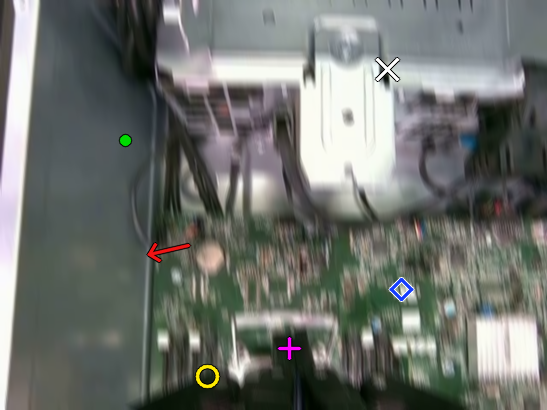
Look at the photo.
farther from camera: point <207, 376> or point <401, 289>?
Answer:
point <401, 289>
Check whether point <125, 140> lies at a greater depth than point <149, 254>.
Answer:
no
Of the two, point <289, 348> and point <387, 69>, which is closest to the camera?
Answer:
point <289, 348>
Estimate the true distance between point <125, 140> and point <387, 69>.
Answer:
15.0 centimetres
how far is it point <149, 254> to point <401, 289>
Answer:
18.1 centimetres
